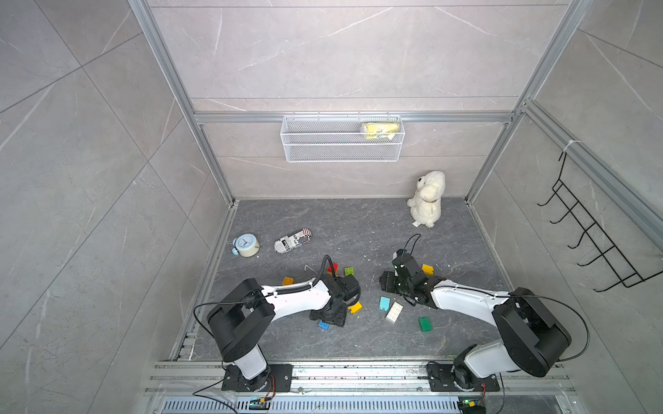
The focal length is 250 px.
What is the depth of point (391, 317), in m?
0.849
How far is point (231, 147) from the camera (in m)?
1.048
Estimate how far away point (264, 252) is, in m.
1.041
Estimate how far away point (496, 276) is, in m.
0.968
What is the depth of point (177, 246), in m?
0.867
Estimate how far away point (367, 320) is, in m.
0.863
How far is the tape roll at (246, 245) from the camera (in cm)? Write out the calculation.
Edges: (232, 245), (259, 245)
Actual size ≈ 10.3 cm
Size in pixels = 259 − 232 = 27 px
Distance = focal length × actual size ÷ size in pixels = 250 × 10.3 ÷ 27 = 95.4 cm
